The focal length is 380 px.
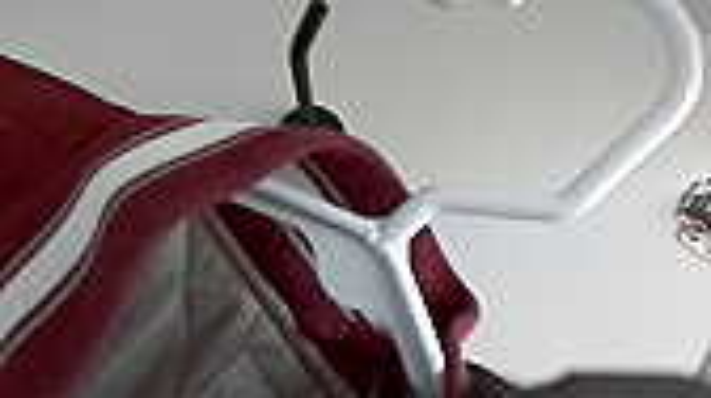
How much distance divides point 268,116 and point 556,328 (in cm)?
24.5

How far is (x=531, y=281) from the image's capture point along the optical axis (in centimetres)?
25.9

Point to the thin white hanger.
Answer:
[467, 201]

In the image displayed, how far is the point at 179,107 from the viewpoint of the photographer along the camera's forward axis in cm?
26.2

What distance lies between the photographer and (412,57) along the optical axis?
0.288 metres

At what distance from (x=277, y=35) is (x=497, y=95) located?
17.1 centimetres

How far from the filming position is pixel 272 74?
10.77 inches

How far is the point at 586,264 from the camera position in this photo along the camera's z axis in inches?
10.58

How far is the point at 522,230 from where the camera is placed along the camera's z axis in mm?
267

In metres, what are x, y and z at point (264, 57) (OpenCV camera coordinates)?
(-0.063, -0.111, 0.276)

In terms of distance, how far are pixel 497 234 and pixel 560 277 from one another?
0.175 feet

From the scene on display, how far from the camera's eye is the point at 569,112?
29.5 centimetres

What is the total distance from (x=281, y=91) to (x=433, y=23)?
0.438ft

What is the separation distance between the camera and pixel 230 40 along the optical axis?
10.85 inches

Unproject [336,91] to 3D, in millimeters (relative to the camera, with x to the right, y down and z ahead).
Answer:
(-10, -86, 276)
